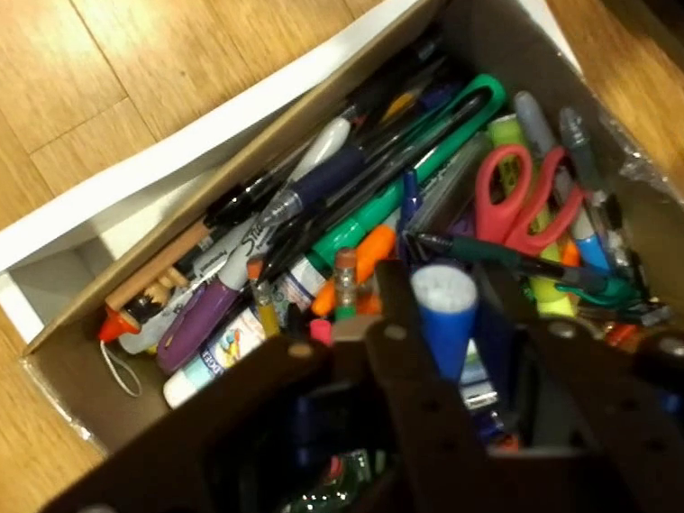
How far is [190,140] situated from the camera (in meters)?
0.334

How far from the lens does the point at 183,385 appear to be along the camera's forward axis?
31.1cm

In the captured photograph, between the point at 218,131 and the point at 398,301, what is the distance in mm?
218

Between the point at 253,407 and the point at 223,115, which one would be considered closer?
the point at 253,407

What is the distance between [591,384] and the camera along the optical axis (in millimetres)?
106

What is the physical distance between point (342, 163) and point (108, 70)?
1.965ft

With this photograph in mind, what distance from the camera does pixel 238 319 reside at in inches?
11.98

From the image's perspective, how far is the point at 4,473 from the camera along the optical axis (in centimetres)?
81.3

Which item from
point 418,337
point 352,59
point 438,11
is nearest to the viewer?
point 418,337

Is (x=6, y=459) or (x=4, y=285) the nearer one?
(x=4, y=285)

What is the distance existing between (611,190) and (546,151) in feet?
0.107

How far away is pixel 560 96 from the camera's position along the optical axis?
27.3cm

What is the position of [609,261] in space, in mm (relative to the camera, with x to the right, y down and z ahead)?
(134, 3, 336)

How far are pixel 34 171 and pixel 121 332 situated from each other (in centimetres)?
57.1

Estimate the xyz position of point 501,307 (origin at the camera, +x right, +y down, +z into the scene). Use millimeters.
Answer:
(35, 11, 146)

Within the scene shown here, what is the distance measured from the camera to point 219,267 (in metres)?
0.293

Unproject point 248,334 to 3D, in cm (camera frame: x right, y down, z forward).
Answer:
(-4.3, 3.5, 30.1)

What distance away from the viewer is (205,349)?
0.306m

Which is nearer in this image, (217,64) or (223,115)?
(223,115)

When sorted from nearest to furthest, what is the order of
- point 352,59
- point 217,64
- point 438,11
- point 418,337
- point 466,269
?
point 418,337, point 352,59, point 438,11, point 466,269, point 217,64

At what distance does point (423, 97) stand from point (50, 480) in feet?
2.432

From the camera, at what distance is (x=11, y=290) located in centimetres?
33.3

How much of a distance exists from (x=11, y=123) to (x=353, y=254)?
63.9 centimetres
